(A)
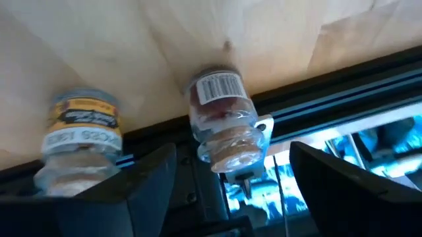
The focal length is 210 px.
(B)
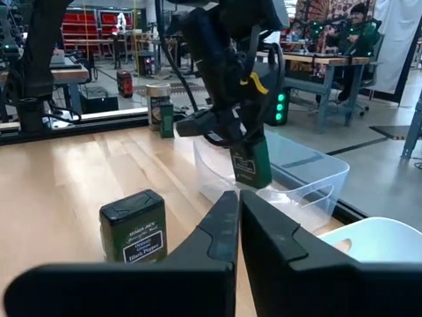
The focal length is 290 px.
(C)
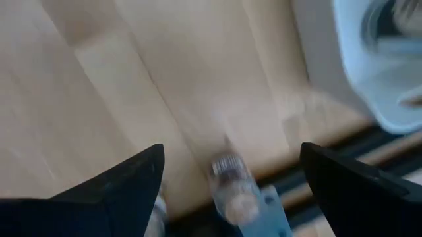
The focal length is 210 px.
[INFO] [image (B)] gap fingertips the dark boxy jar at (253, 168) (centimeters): 33.5
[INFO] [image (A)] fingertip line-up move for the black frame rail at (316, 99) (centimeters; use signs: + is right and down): 6.8, -1.4
